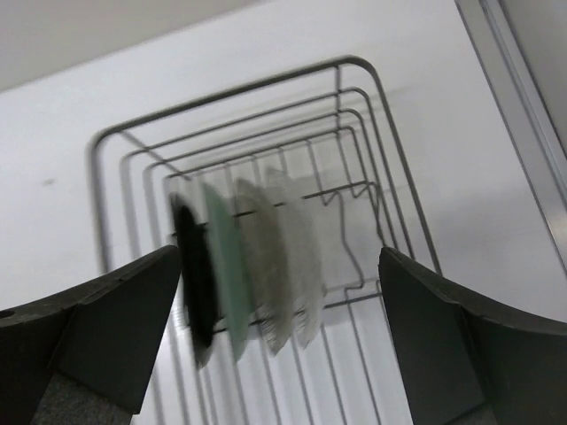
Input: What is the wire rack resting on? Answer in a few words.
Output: A white surface
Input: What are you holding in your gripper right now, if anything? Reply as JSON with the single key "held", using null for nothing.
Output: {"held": null}
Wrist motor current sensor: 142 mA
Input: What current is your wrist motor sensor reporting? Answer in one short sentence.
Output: The wrist motor current sensor reads 142 mA.
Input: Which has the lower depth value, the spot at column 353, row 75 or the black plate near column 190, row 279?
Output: black plate near column 190, row 279
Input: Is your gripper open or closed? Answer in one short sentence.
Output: My gripper is open.
